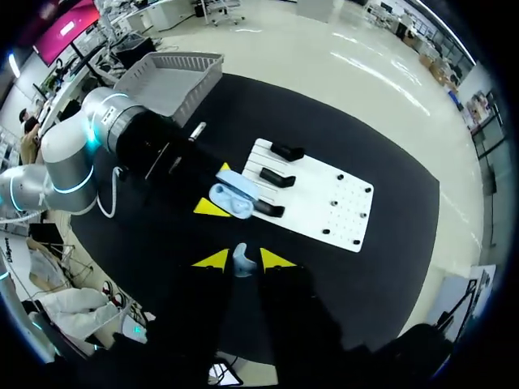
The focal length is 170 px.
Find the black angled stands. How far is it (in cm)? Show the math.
Position in the image: (286, 151)
Opposite edges: (270, 149), (303, 156)
Size in the image = √((303 - 270)² + (156 - 149)²) = 34 px
True size ≈ 6.5 cm
Depth = focal length · true size / size in the image = 170 · 6.5 / 34 = 32.5 cm
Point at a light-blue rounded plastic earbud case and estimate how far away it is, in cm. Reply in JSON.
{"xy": [230, 198], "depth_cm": 17.6}
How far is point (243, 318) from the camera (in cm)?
27.8
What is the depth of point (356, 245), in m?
0.301
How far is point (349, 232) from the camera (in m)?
0.308
